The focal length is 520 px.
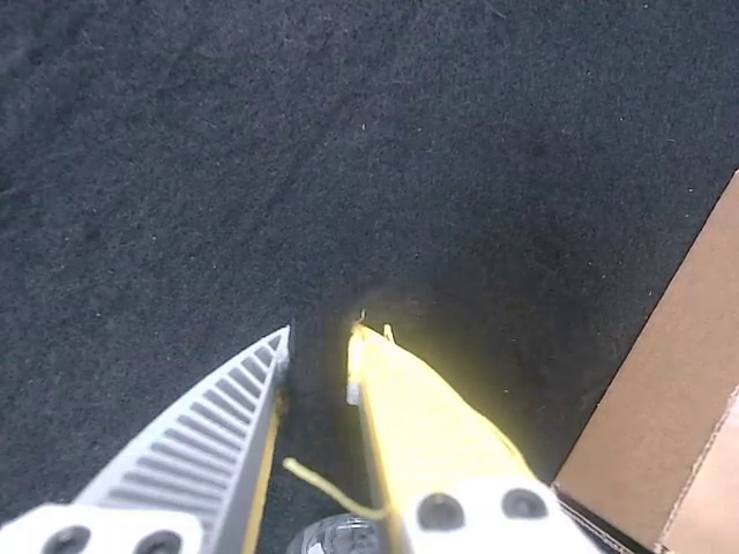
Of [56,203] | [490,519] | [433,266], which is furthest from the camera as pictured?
[433,266]

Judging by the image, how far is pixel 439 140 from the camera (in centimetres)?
16.8

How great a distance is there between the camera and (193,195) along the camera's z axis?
6.01 inches

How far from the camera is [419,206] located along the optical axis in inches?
6.58

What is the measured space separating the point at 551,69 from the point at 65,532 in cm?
18.1

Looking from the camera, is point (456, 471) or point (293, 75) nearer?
point (456, 471)

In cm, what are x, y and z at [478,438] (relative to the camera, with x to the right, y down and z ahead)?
(2.2, 3.0, 9.4)

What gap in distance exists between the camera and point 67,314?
0.480 ft

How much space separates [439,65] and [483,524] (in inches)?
5.44

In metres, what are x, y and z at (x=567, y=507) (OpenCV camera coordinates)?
(0.067, 0.075, 0.167)

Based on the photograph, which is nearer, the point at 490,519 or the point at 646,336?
the point at 490,519

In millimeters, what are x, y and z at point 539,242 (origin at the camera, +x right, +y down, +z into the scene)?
(62, -9, 176)

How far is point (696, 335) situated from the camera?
6.39 inches

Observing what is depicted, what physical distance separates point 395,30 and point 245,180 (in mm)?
67

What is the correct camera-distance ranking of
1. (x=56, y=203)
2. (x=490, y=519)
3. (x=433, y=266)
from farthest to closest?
(x=433, y=266), (x=56, y=203), (x=490, y=519)

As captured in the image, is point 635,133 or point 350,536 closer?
point 350,536

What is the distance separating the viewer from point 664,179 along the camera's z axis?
0.187 meters

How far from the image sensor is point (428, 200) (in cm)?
16.8

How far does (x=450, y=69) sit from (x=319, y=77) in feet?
0.141

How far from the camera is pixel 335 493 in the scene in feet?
0.527

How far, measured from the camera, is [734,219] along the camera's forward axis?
0.178 metres

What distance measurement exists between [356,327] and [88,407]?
79 millimetres

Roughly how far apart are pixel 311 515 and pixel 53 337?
0.091 metres
